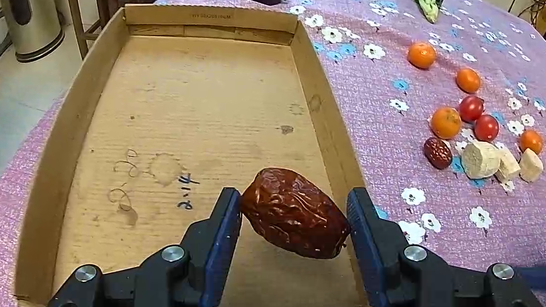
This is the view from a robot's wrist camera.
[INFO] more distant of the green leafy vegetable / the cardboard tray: The green leafy vegetable
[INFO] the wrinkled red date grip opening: 3 cm
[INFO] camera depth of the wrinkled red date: 10 cm
